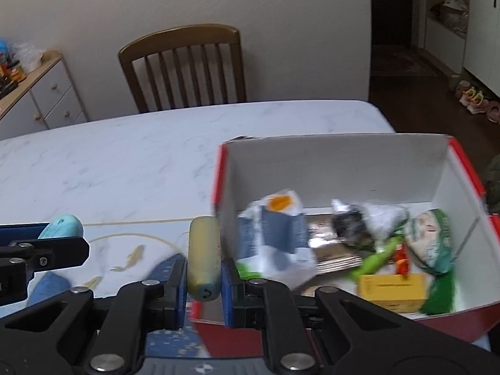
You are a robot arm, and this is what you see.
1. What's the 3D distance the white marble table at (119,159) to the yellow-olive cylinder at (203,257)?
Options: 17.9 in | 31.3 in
17.9 in
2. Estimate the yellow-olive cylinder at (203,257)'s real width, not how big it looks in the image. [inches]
0.6 in
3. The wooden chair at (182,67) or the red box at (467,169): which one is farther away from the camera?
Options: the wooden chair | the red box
the wooden chair
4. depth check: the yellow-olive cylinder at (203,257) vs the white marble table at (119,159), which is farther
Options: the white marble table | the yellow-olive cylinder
the white marble table
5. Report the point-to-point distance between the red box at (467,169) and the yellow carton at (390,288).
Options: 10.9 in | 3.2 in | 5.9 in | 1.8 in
5.9 in
